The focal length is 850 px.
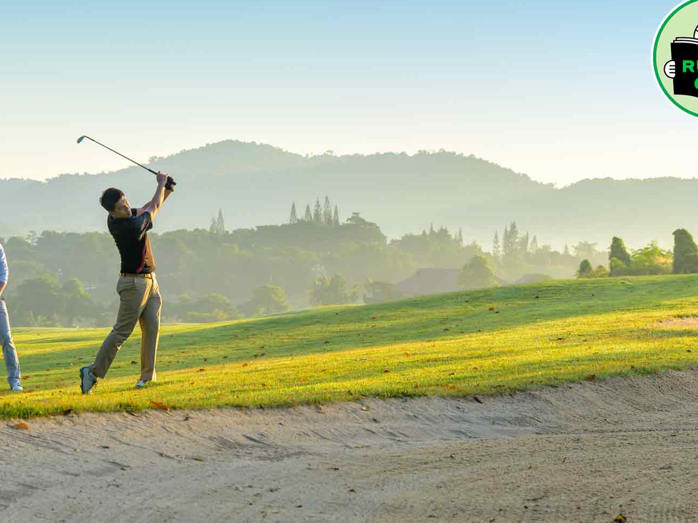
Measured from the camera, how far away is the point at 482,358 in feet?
54.0

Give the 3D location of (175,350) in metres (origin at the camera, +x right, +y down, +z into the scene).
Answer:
(-5.44, 2.82, 26.60)

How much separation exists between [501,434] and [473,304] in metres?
24.0

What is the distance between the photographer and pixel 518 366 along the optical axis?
14.8m

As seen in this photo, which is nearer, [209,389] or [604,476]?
[604,476]

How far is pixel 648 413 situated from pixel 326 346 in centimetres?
1316

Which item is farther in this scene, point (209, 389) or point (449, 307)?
point (449, 307)

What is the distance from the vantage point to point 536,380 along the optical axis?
13.2 m

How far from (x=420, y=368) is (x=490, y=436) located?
15.4 ft

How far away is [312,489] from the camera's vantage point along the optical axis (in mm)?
7640

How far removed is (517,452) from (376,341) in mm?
15270

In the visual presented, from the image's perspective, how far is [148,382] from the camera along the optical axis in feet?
41.2

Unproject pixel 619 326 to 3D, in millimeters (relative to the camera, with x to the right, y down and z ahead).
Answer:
(6702, 1610, 21668)

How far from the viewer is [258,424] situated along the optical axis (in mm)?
10068

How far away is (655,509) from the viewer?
7.31 meters

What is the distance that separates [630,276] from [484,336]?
25.2 meters

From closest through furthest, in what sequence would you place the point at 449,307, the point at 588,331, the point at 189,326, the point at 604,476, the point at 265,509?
the point at 265,509 < the point at 604,476 < the point at 588,331 < the point at 449,307 < the point at 189,326

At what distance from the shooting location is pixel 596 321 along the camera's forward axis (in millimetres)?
23673

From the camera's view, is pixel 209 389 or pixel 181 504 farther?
pixel 209 389

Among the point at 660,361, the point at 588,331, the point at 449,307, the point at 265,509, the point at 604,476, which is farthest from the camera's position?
the point at 449,307

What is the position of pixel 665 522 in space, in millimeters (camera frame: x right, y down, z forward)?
(2512, 2081, 6968)

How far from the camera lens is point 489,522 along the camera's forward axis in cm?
690

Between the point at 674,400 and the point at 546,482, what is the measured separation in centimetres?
579
